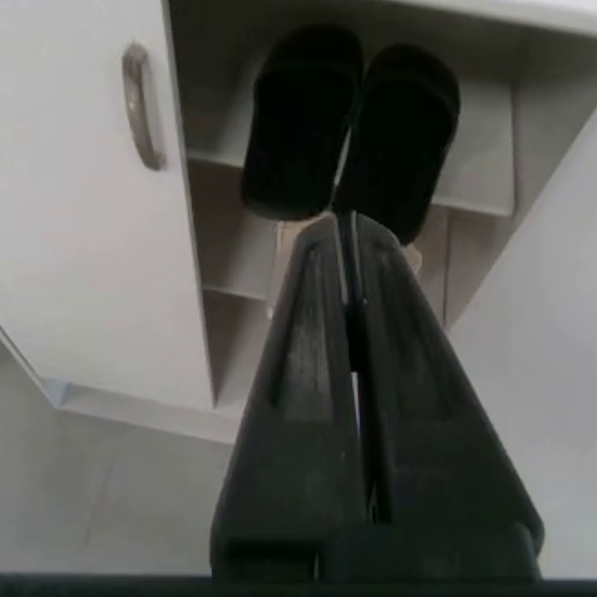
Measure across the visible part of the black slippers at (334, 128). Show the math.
Physical size ≈ 16.6 cm
Opposite edges: (256, 113), (446, 150)
Apparent size = √((446 − 256)² + (150 − 113)²) = 194 px
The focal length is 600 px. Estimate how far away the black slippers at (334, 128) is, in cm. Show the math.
Depth = focal length × physical size ÷ apparent size = 600 × 16.6 ÷ 194 = 51.3 cm
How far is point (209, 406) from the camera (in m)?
0.90
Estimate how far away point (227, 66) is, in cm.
56.9
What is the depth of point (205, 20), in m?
0.58
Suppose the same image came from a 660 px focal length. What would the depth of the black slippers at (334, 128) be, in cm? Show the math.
Depth = focal length × physical size ÷ apparent size = 660 × 16.6 ÷ 194 = 56.5 cm
